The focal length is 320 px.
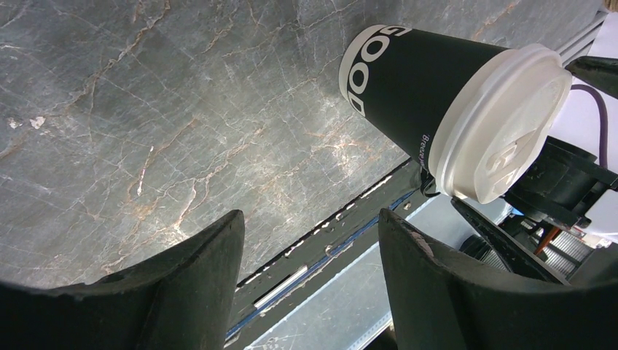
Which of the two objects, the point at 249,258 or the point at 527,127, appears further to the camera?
the point at 249,258

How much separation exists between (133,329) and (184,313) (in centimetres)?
2.3

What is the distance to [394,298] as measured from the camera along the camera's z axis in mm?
118

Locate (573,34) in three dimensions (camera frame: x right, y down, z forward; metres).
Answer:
(0.377, -0.205, 0.453)

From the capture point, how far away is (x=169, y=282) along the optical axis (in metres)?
0.072

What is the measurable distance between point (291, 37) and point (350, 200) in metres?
0.190

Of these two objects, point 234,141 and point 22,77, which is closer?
point 22,77

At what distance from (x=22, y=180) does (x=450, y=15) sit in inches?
12.18

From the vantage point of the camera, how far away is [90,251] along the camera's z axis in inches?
7.34

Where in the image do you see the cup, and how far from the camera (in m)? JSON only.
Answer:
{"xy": [408, 80], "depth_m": 0.173}

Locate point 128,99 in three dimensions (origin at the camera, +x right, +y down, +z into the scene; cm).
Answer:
(-9.1, -3.7, 15.3)

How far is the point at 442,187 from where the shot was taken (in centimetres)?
16.7

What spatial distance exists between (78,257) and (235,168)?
10.6 centimetres

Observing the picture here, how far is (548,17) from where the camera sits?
374mm

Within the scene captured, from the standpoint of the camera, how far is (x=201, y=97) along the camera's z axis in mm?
175

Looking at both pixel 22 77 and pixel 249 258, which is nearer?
pixel 22 77

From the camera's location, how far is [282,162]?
24.3 centimetres

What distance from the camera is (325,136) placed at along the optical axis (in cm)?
25.5
